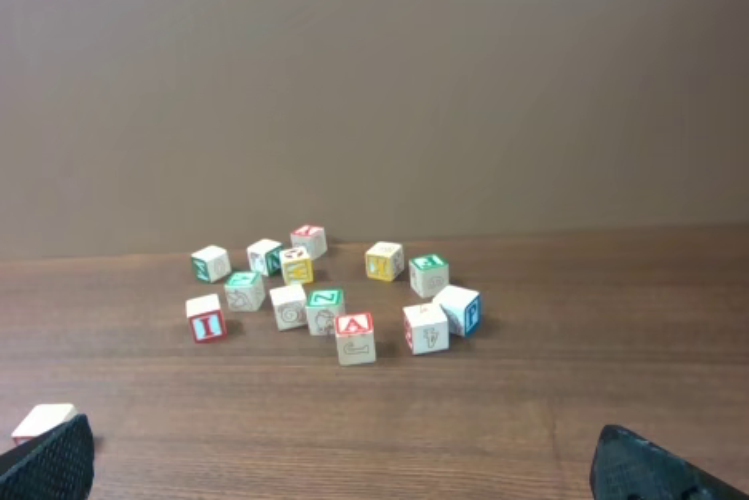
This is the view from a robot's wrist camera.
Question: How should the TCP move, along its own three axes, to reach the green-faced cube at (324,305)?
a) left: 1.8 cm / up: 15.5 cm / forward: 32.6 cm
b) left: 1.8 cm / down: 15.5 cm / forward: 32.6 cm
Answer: b

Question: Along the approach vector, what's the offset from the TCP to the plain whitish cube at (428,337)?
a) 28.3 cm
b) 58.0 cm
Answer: a

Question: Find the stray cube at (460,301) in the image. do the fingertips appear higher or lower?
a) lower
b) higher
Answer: a

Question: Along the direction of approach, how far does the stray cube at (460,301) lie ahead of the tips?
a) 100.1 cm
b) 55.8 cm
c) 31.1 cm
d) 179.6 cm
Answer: c

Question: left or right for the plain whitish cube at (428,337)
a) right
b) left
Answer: a

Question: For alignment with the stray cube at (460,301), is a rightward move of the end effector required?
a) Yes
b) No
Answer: a

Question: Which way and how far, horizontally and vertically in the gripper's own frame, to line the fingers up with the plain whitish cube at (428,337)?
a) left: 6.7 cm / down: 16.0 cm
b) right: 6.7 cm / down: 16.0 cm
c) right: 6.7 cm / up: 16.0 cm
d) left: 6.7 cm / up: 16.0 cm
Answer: b

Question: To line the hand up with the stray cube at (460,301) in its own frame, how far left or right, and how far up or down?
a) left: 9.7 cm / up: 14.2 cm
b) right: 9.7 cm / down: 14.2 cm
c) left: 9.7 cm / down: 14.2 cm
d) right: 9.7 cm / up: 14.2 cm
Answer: b

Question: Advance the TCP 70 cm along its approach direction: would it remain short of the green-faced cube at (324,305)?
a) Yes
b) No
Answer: b

